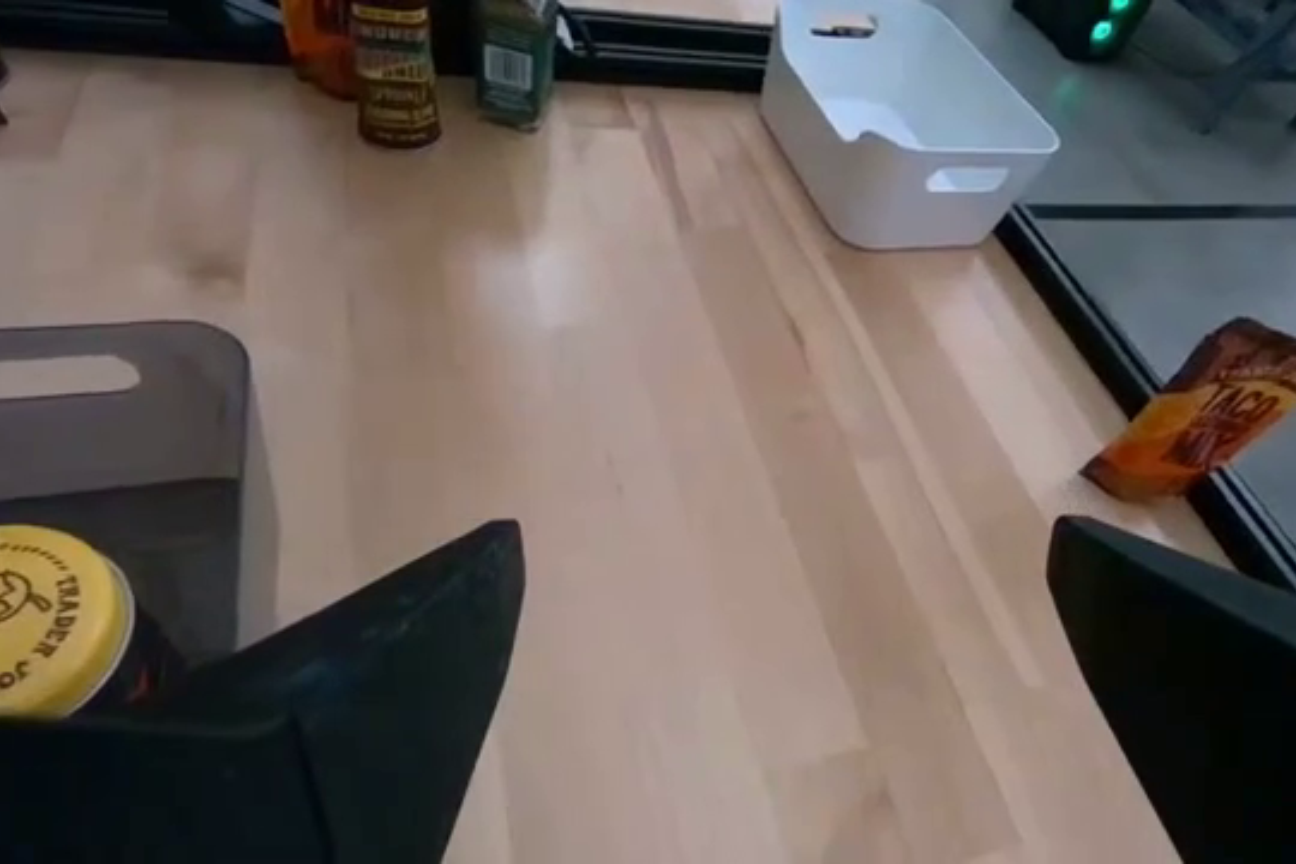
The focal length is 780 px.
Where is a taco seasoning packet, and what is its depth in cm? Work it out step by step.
Pixel: (1258, 370)
Endpoints: (1102, 487), (1294, 339)
Size in the image = √((1294 - 1102)² + (487 - 339)²) = 242 px
Real size ≈ 11.5 cm
Depth = focal length · real size / size in the image = 780 · 11.5 / 242 = 37.1 cm
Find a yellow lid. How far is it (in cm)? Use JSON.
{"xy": [37, 608], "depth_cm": 16.9}
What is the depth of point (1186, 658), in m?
0.080
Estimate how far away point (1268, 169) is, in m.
2.920
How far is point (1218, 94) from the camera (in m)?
3.182
